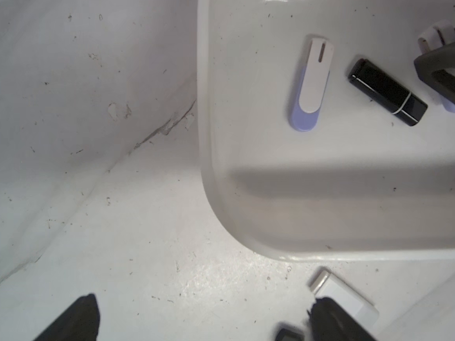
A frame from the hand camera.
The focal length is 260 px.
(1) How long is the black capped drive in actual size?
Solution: 2.3 in.
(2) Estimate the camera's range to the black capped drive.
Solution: 7.1 in.
